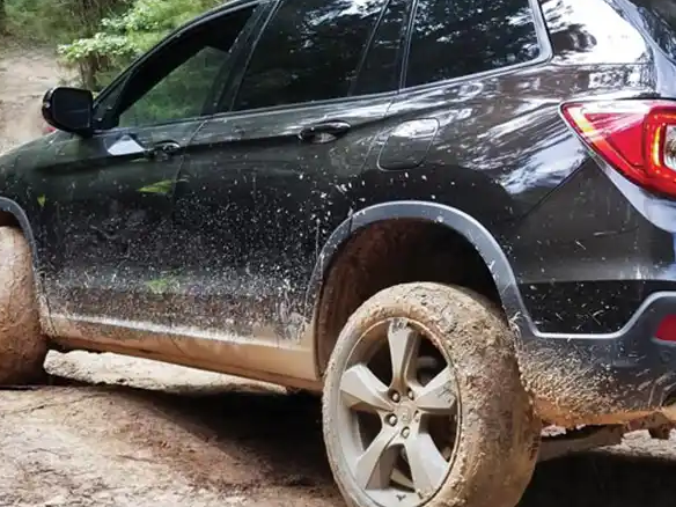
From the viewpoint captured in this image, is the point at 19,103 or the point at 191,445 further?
the point at 19,103

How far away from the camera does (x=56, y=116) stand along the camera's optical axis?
4.67m

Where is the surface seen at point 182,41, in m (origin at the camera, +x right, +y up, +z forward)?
(-0.69, 0.96, 4.47)

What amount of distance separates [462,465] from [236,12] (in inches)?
91.6

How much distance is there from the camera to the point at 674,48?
2.55 meters

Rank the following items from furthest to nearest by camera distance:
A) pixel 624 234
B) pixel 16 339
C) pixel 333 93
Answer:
pixel 16 339 > pixel 333 93 > pixel 624 234

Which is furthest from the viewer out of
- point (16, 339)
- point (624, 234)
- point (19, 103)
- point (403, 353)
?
point (19, 103)

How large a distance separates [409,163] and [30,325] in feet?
8.80

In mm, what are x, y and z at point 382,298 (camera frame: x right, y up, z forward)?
(137, -135, 2961)

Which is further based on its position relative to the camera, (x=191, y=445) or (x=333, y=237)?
(x=191, y=445)

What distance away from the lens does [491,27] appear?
3.00 m

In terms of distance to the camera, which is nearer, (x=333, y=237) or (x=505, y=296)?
(x=505, y=296)

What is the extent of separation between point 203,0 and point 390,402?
11572mm

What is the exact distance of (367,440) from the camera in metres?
3.06

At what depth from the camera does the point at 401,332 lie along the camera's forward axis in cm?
287

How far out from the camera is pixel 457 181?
2.79m

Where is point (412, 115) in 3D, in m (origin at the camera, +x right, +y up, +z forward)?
(0.23, 0.43, 3.03)

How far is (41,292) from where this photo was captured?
489 centimetres

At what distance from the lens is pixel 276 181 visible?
136 inches

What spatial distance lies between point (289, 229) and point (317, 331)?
1.21ft

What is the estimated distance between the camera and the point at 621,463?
13.6 feet

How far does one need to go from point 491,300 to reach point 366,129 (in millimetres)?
720

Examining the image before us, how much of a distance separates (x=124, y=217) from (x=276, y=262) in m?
1.11
